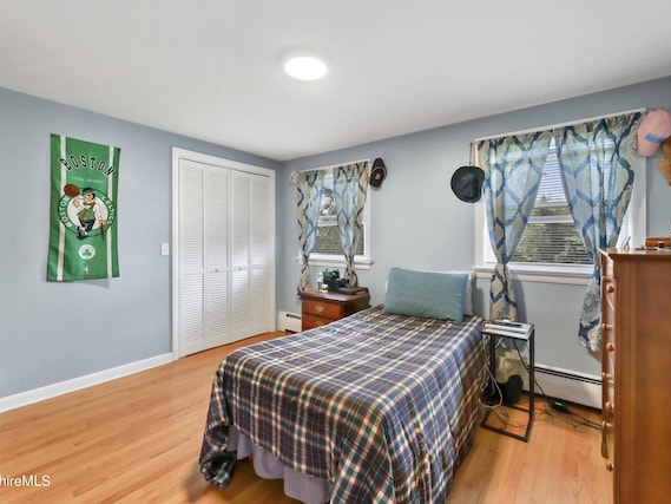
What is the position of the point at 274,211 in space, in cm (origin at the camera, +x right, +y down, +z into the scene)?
(-82, -54, 444)

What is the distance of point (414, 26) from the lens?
1690mm

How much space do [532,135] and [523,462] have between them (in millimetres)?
2348

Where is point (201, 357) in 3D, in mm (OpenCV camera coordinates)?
(-1458, 1141, 3579)

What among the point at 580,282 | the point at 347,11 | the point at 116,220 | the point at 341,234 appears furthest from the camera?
the point at 341,234

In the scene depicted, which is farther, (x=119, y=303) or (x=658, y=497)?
(x=119, y=303)

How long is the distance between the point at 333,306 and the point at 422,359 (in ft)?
5.24

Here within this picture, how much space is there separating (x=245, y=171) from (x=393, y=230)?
1.99 meters

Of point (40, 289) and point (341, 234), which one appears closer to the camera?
point (40, 289)

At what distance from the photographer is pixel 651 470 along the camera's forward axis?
1190 mm

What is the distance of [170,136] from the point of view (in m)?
3.38

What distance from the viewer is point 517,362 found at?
2.60 metres

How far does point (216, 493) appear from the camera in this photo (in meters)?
1.68

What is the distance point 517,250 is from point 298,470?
237cm

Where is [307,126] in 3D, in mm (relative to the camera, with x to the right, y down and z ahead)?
(-270, -1206, 3163)

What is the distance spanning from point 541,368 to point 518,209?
1.31 meters

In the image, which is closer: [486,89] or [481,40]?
[481,40]

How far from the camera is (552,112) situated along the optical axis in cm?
259

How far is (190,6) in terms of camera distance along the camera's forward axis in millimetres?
1562

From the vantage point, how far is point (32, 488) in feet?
5.63

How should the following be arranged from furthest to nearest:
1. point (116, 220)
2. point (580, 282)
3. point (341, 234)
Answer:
1. point (341, 234)
2. point (116, 220)
3. point (580, 282)

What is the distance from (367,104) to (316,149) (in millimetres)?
1376

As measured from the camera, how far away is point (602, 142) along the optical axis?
7.76 feet
